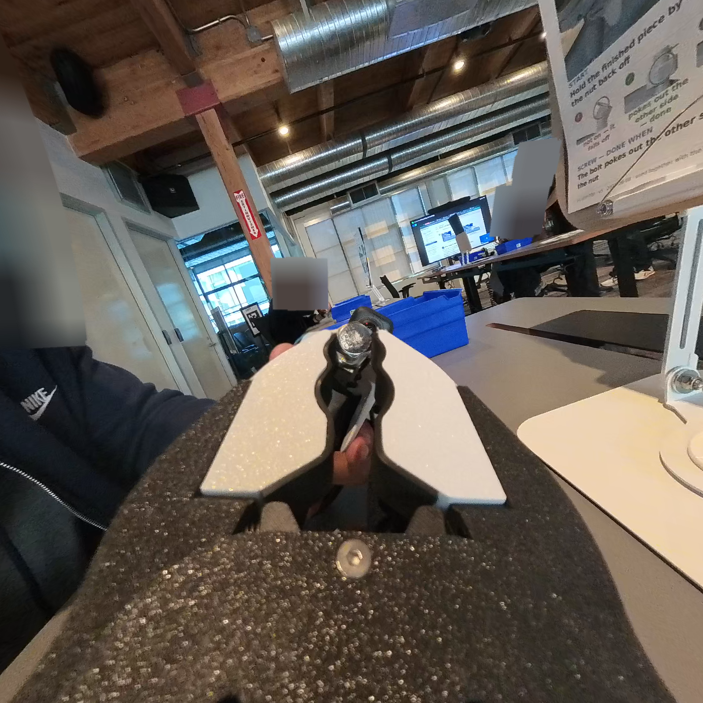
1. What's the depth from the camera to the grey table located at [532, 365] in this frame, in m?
0.375 m
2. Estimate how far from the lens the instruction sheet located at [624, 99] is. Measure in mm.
205 mm
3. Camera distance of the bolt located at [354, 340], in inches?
5.3 in
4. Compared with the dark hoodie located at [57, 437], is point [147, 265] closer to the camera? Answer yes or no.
no
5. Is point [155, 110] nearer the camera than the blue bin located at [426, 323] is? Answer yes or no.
no
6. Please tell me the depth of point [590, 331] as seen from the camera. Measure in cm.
40.7 cm
